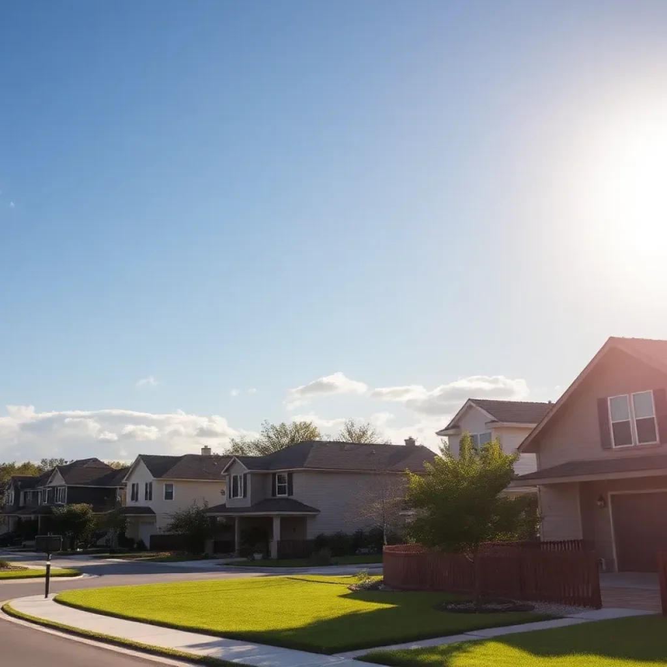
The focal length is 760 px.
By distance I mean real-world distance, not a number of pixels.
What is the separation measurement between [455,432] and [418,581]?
20573mm

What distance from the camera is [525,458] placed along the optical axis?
38.5m

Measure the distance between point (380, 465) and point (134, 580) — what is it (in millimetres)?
23427

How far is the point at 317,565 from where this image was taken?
126 feet

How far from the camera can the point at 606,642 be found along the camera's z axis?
492 inches

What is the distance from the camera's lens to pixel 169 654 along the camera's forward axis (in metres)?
12.8

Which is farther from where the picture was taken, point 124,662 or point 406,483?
point 406,483

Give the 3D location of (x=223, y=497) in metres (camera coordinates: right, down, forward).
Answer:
(-9.05, 13.49, 62.16)

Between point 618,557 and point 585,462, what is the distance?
310cm

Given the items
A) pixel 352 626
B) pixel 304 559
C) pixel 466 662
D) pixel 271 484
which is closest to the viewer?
pixel 466 662

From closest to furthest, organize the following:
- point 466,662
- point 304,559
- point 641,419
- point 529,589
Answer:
1. point 466,662
2. point 529,589
3. point 641,419
4. point 304,559

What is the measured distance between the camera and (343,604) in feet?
61.4

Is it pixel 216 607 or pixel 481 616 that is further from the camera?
pixel 216 607

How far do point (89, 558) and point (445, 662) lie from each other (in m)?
43.1

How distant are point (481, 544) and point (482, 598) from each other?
4.27ft

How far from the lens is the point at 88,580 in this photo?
102 ft

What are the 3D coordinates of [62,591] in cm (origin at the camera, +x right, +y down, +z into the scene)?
(-912, 866, 2548)

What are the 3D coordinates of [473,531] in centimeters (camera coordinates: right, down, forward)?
(329, 464, 1778)

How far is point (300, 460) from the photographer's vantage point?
48.7m

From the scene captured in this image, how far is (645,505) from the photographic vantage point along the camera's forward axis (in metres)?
23.4

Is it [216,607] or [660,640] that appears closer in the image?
[660,640]

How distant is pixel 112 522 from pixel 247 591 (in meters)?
36.1

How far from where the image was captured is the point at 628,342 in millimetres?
24078
